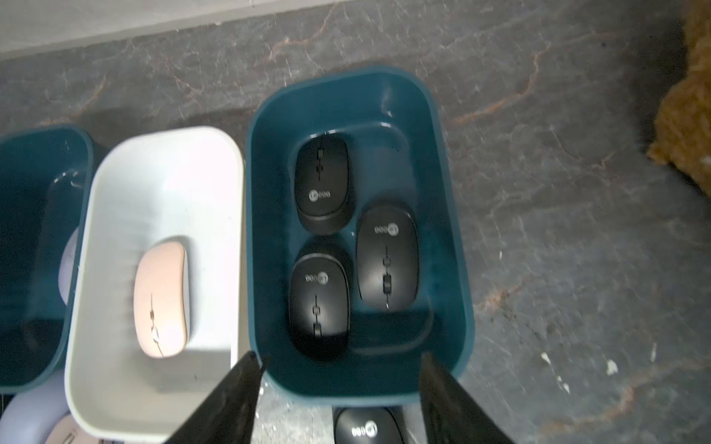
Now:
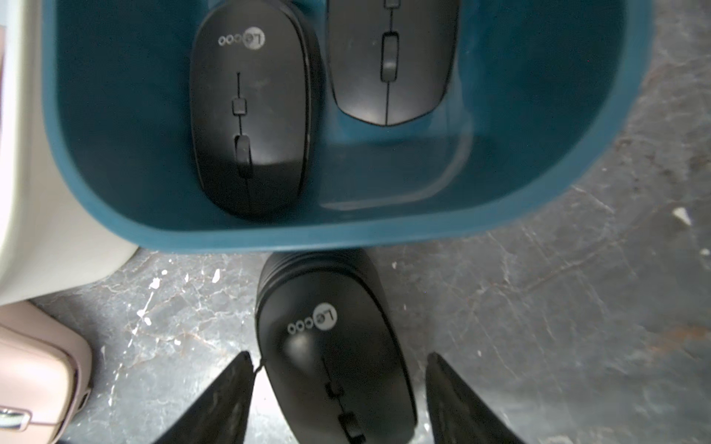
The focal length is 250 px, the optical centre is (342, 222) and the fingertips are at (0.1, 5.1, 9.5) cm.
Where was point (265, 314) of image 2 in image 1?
[340, 422]
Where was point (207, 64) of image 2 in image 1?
[299, 288]
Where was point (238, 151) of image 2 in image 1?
[315, 330]
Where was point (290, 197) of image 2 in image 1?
[341, 350]
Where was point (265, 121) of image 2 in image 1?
[328, 316]
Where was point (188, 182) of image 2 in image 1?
[289, 345]
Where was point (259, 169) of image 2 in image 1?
[325, 338]
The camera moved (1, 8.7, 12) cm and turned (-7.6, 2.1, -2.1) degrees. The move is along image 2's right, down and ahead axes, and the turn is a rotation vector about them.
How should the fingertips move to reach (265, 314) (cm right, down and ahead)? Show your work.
Match in image 1: (340, 422)
Lens distortion: small, but non-square pixels can throw off triangulation
Depth by eye ≈ 9.5 cm
Right of the camera ≈ -3.0 cm
Down from the camera ≈ 3.3 cm
Offset = (right, down, depth) - fingertips = (-3.0, 3.3, 9.5) - (0.1, 5.1, 9.5) = (-3.1, -1.8, 0.0) cm
Between the fingers? maybe
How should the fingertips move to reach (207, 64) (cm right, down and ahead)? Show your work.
Match in image 1: (299, 288)
Lens distortion: small, but non-square pixels can throw off triangulation
Depth by eye ≈ 10.8 cm
Right of the camera ≈ -5.9 cm
Down from the camera ≈ -6.4 cm
Offset = (right, down, depth) - fingertips = (-5.9, -6.4, 10.8) - (0.1, 5.1, 9.5) = (-6.0, -11.5, 1.3) cm
Between the fingers? no
